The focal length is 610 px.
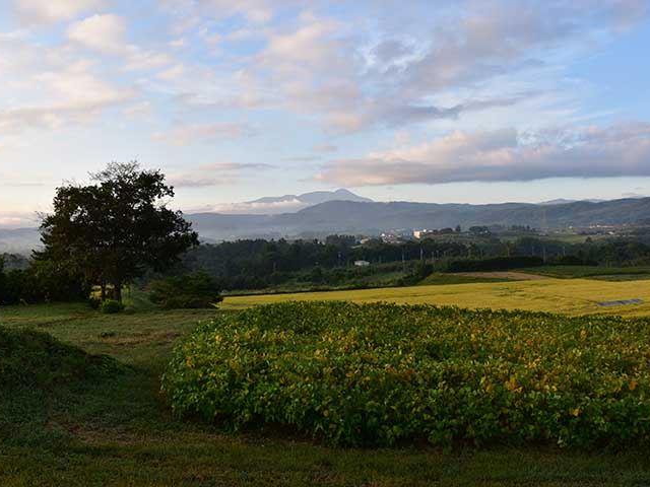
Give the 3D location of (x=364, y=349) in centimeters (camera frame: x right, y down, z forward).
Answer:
(56, 153, 884)

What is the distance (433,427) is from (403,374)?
988 millimetres

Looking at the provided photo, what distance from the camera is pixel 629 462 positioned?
18.5ft

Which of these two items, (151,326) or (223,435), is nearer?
(223,435)

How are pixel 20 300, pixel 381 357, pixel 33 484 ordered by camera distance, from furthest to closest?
pixel 20 300, pixel 381 357, pixel 33 484

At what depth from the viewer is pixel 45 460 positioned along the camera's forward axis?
18.0 ft

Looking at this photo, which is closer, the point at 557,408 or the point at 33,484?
the point at 33,484

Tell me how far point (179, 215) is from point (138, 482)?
73.2 feet

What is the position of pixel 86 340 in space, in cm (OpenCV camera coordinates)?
(-531, 217, 1363)

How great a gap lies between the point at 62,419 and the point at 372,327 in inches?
227

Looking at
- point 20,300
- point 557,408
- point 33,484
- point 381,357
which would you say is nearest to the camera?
point 33,484

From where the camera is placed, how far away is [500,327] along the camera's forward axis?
1123 cm

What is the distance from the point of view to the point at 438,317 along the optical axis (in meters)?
12.9

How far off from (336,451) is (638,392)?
325 cm

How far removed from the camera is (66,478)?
5.06 metres

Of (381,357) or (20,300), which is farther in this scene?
(20,300)

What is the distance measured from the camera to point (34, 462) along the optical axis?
17.8ft

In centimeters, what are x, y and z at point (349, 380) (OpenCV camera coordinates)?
(28, 154, 683)

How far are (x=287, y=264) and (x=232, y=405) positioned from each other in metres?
73.2

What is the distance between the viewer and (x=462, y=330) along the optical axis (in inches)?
426

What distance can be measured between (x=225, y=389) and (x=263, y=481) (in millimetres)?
2013

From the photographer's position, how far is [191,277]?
28178mm

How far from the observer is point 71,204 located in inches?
958
